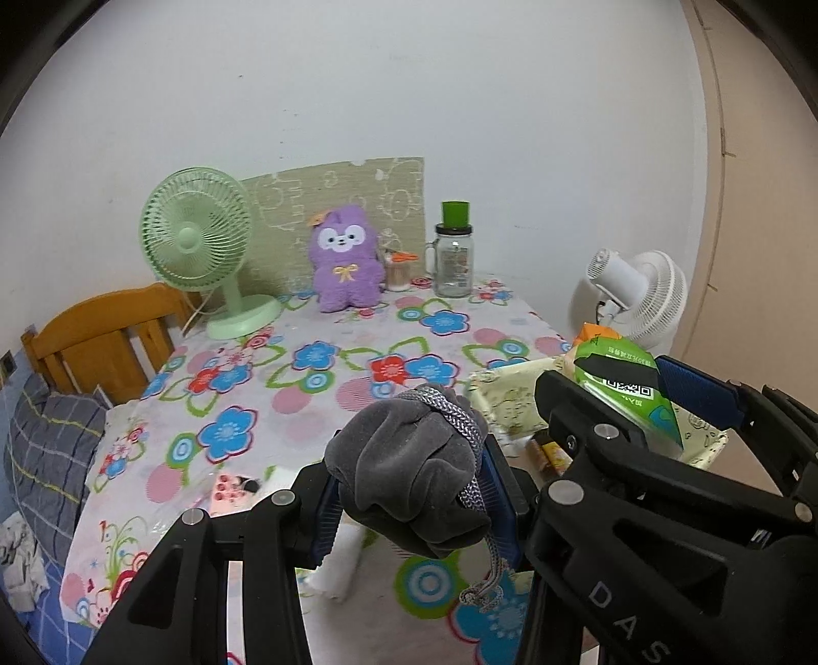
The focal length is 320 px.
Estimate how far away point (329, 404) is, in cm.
36.4
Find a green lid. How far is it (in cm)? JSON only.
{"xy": [455, 214], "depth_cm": 52.9}
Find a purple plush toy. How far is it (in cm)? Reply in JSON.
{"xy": [348, 266], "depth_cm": 55.6}
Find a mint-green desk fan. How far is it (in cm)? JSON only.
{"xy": [205, 257], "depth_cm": 40.1}
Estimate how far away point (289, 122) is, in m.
0.48
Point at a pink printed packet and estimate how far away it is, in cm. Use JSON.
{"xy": [226, 492], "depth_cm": 23.4}
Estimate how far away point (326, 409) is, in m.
0.36
